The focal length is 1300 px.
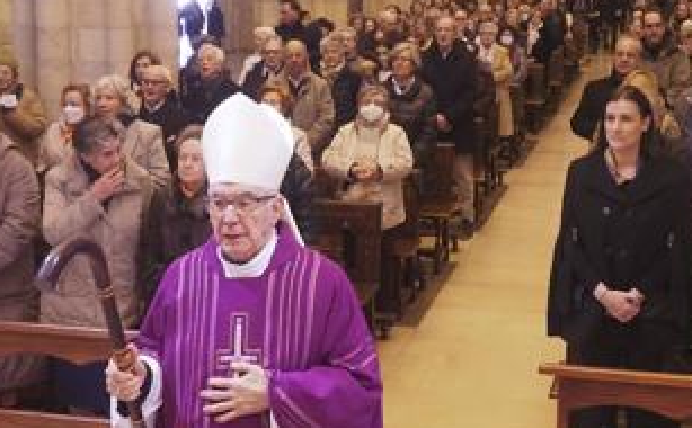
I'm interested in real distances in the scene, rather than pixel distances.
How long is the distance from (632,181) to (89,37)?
19.2ft

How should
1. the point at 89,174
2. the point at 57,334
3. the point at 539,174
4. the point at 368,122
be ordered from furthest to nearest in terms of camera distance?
the point at 539,174 → the point at 368,122 → the point at 89,174 → the point at 57,334

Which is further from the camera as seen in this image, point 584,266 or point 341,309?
point 584,266

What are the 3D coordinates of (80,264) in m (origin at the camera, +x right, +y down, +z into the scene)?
(-1.10, 0.21, 5.44)

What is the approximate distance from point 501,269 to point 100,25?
3472 mm

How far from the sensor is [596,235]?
15.9 feet

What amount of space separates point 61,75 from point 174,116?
1.95 meters

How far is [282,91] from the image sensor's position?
7.96 metres

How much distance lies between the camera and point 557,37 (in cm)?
1776

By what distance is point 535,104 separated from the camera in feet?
50.2

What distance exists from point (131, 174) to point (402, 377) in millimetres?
2057

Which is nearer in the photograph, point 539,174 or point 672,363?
point 672,363

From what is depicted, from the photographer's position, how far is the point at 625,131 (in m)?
4.68

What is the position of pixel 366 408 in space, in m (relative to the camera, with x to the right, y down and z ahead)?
(0.05, 0.47, 3.16)

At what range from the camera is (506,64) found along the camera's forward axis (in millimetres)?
12476

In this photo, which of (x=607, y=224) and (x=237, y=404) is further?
(x=607, y=224)

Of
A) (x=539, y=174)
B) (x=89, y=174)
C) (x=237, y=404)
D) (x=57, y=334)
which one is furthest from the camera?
(x=539, y=174)

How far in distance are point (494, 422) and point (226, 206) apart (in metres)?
3.44

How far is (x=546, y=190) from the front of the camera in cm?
1204

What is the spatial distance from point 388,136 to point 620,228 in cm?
323

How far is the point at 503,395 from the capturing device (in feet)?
21.5

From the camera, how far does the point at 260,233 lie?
3087 millimetres

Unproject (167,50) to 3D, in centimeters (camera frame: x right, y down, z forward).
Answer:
(-142, -130, 1032)
